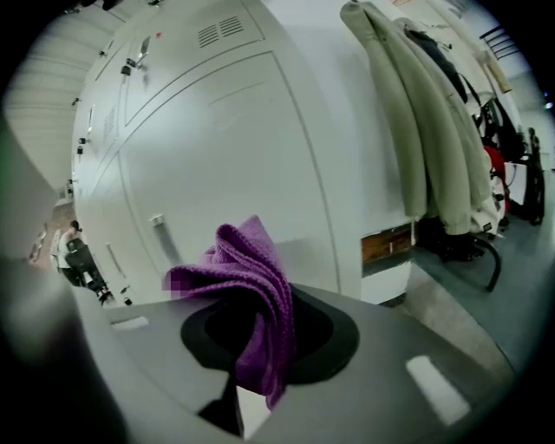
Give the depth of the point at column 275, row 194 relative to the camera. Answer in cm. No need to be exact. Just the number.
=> 13
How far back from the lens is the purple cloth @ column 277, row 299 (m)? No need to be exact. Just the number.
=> 0.08
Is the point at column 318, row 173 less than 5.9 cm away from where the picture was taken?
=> nope
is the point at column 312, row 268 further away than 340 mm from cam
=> nope
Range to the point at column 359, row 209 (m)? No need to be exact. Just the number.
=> 0.53
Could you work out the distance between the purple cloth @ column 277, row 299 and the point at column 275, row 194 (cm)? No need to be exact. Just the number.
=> 9
